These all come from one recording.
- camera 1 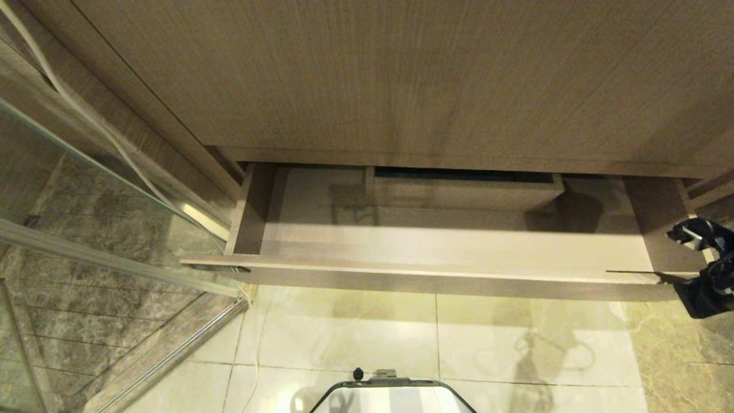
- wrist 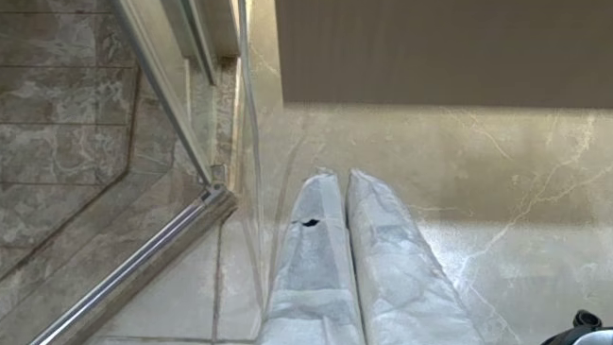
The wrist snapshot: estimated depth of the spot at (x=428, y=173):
62.9 cm
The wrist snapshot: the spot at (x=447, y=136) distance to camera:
64.0 cm
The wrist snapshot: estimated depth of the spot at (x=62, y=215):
59.5 cm
